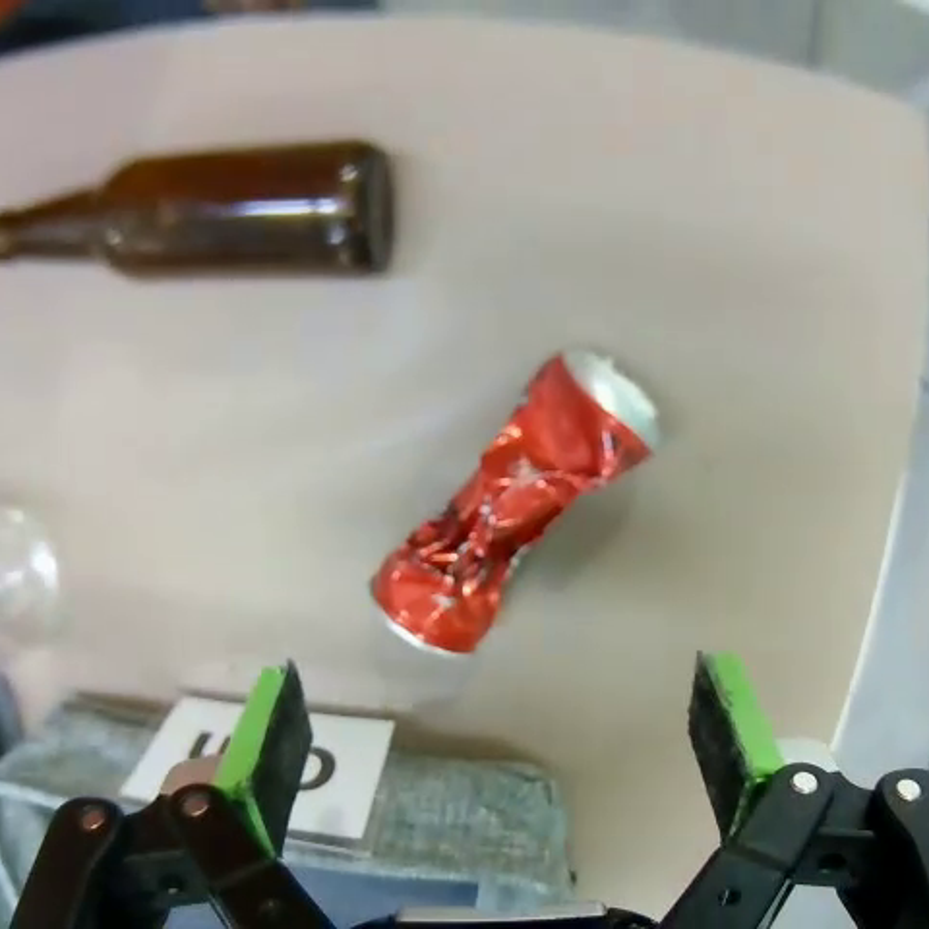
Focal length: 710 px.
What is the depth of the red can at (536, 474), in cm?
26.0
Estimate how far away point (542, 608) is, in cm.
30.6
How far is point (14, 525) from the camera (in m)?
0.321
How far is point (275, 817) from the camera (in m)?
0.108
